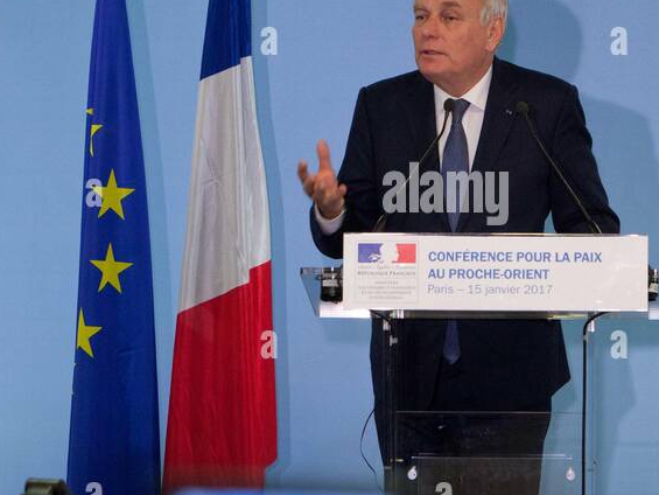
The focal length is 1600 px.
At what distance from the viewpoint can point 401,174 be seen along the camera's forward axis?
531 centimetres

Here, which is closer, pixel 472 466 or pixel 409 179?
pixel 472 466

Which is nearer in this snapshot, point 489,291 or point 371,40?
point 489,291

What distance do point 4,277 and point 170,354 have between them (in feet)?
2.25

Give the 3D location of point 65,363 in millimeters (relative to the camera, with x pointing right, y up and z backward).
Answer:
(-973, -430, -6016)

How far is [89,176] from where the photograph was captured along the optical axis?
5.49m

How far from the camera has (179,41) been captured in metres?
6.02

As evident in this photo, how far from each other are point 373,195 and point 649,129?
120 centimetres

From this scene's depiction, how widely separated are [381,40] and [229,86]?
0.71 metres

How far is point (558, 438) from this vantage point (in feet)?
13.0

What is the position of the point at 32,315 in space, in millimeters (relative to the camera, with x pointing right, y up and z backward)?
(-1099, -253, -6029)

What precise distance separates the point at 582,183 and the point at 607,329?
2.82ft

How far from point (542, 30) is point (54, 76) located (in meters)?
1.82

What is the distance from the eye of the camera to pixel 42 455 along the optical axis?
19.7ft

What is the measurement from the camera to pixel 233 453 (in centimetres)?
539

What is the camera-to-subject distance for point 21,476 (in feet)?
19.7

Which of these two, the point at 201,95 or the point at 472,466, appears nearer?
the point at 472,466

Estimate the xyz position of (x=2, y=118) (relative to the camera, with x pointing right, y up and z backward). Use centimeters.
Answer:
(-121, 48, -605)

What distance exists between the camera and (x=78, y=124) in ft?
19.8

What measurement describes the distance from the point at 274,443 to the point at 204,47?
4.53 ft

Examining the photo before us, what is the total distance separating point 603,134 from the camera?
19.4 feet
